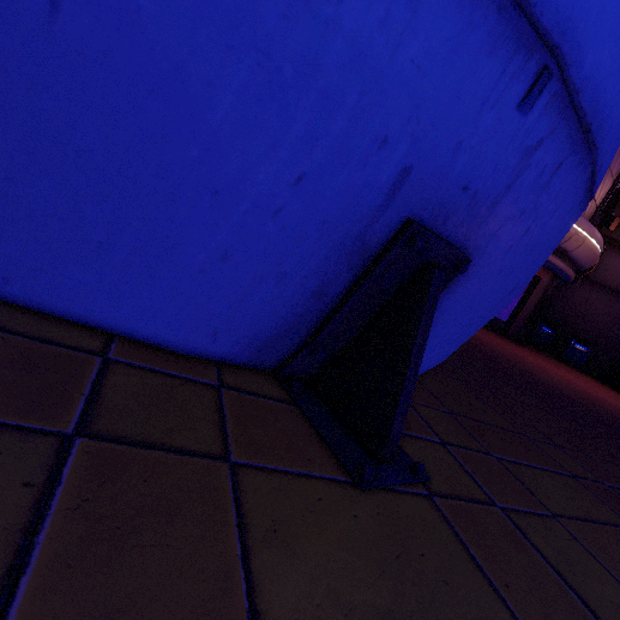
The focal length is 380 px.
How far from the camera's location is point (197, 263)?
1.42m

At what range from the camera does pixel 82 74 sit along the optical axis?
1.05 m

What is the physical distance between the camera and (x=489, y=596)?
1192 mm

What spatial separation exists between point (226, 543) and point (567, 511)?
2.05m

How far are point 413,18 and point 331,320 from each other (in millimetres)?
1111

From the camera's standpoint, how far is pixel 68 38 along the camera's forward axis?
101 centimetres

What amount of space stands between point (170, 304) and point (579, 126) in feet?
6.46

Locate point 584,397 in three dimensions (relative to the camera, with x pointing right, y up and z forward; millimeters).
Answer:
(5792, -1844, 7886)

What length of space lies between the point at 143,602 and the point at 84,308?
1100 mm

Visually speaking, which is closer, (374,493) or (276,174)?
(276,174)

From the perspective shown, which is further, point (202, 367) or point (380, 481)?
point (202, 367)

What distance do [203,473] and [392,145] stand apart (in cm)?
123

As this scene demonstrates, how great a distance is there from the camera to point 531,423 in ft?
11.7

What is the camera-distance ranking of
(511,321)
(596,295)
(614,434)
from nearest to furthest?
(614,434) → (511,321) → (596,295)

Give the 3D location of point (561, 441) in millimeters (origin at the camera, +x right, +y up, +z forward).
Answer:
(2326, -1216, 3461)

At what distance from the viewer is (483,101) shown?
138 cm

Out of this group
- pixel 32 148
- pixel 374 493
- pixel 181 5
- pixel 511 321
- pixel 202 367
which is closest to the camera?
pixel 181 5

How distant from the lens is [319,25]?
1.09m

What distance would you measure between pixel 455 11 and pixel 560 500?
2.47m

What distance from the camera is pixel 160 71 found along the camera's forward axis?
1.07 meters

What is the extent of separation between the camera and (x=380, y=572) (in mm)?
1086

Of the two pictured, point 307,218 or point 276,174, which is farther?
point 307,218

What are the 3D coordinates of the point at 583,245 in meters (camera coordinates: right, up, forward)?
(8.91, 2.10, 12.17)
